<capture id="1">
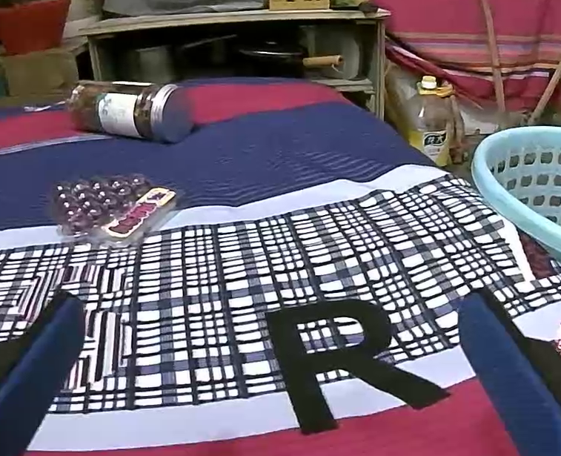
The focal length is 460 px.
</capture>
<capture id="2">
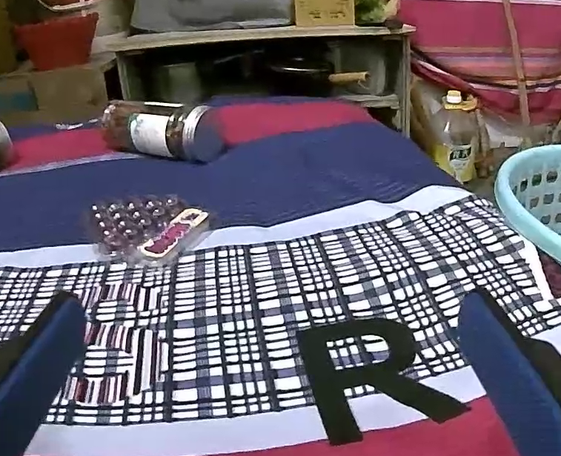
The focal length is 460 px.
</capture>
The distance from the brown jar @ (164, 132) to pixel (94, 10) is 940 millimeters.
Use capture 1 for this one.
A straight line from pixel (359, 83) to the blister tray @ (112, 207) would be 946 millimeters long.
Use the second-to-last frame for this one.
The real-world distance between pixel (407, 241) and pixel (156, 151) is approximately 261 millimeters.
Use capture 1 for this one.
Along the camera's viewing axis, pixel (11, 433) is 71 millimeters out.
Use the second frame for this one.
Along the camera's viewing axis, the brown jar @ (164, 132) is 448 millimeters out.
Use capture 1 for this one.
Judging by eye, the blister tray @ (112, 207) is 317 millimeters from the camera.
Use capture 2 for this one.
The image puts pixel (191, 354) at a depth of 236 millimeters.
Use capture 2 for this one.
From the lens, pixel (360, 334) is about 240 millimeters away.
